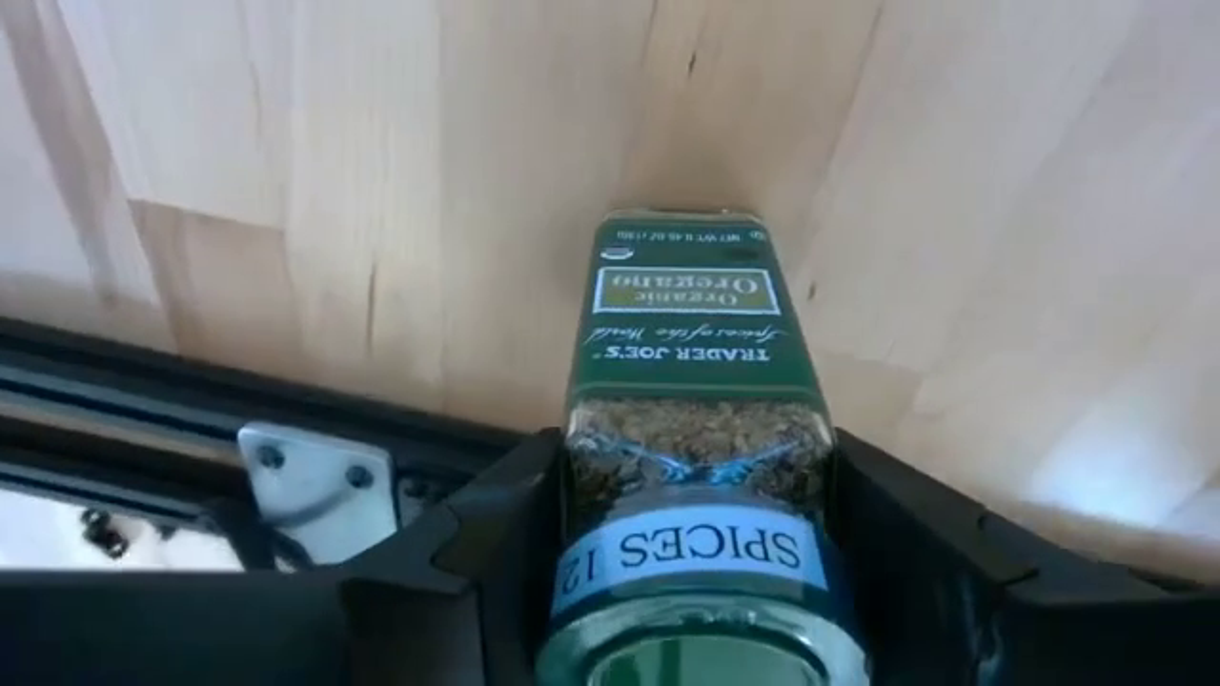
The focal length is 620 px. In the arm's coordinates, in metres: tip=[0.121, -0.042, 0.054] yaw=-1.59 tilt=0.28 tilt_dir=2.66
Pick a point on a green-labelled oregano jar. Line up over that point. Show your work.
Green-labelled oregano jar: pixel (691, 408)
Where the gripper would land: (686, 271)
Offset right in the picture ≈ 0.003 m
Offset up in the picture ≈ 0.018 m (measured in the arm's xy plane; from this camera angle, the point appears below the landing spot)
Picture right, in the arm's axes = (cos(yaw), sin(yaw)) = (cos(-1.59), sin(-1.59)) = (-0.019, -1.000)
Picture up, in the arm's axes = (-sin(yaw), cos(yaw)) = (1.000, -0.019)
Move = offset right * picture right + offset up * picture up = 0.003 * (-0.019, -1.000) + 0.018 * (1.000, -0.019) = (0.018, -0.003) m
Goal = tip + move = (0.121, -0.042) + (0.018, -0.003) = (0.139, -0.045) m
Length of the move = sqrt(0.018^2 + (-0.003)^2) = 0.018 m
Lined up to begin with (within 0.02 m)? 0.018 < 0.02, so yes
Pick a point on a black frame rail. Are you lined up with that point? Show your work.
Black frame rail: pixel (174, 389)
Where the gripper would land: (686, 271)
Offset right in the picture ≈ -0.166 m
Offset up in the picture ≈ -0.046 m
Picture right, in the arm's axes = (cos(yaw), sin(yaw)) = (cos(-1.59), sin(-1.59)) = (-0.019, -1.000)
Picture up, in the arm's axes = (-sin(yaw), cos(yaw)) = (1.000, -0.019)
Move = offset right * picture right + offset up * picture up = -0.166 * (-0.019, -1.000) + (-0.046) * (1.000, -0.019) = (-0.043, 0.167) m
Goal = tip + move = (0.121, -0.042) + (-0.043, 0.167) = (0.078, 0.125) m
Length of the move = sqrt((-0.043)^2 + 0.167^2) = 0.172 m
Lined up (within 0.02 m)? 0.172 >= 0.02, so no
